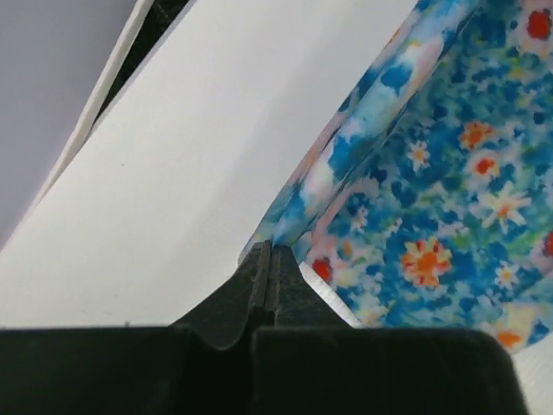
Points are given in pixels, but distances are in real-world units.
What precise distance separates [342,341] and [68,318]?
1.449ft

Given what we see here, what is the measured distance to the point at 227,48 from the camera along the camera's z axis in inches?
14.90

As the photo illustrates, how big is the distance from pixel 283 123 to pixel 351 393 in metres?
0.340

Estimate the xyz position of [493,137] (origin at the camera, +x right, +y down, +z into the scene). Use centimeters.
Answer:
(16.4, -5.3, 30.5)

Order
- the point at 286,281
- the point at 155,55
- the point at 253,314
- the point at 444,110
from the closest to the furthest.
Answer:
the point at 253,314 → the point at 286,281 → the point at 444,110 → the point at 155,55

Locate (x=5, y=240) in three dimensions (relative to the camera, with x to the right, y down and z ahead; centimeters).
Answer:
(-28.8, 3.4, 44.4)

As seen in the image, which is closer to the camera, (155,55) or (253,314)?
(253,314)

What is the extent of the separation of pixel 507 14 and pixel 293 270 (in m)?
0.292

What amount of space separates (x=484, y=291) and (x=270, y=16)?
0.961ft

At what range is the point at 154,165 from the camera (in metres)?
0.393

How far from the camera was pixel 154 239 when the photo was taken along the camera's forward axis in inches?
15.29

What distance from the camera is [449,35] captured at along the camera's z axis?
0.414 feet

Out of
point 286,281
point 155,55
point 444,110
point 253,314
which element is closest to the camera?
point 253,314

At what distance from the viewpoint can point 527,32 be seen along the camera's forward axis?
293mm

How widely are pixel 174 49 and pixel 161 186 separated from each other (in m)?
0.132

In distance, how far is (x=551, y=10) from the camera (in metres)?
0.287

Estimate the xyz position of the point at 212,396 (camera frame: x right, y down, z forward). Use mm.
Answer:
(-8, 23, 51)

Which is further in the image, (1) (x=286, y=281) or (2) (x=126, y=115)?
(2) (x=126, y=115)

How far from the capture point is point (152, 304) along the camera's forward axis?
38.5 centimetres

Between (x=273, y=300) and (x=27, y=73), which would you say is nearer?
(x=273, y=300)

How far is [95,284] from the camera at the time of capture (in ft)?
1.323

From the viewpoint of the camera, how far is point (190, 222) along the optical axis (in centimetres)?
37.9

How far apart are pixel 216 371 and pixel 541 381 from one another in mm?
337
